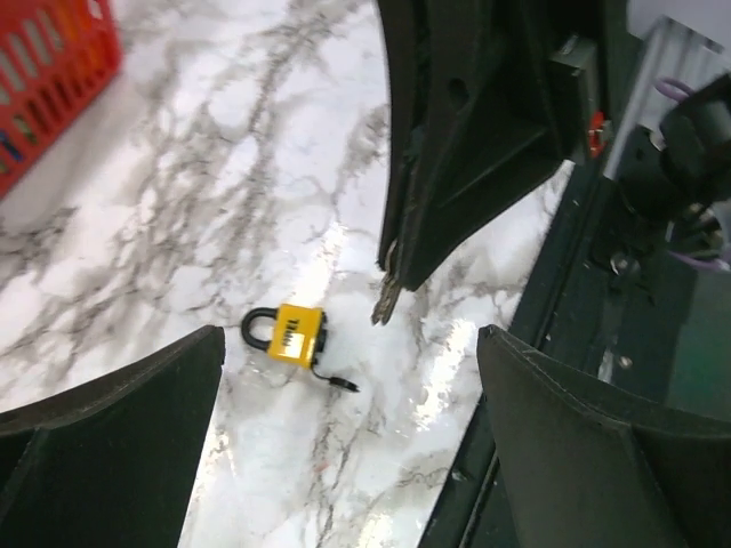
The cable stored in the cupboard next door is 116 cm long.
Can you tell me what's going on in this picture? A small yellow padlock with a dark shackle lies on a white surface with grey marble-like veining. Black gripper parts reach into the view, and part of a red slotted basket shows in the upper left corner.
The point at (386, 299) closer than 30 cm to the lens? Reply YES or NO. YES
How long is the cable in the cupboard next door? The cable is 116 cm long.
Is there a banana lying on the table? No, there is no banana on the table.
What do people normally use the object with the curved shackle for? It is normally used to lock things such as doors, lockers or gates.
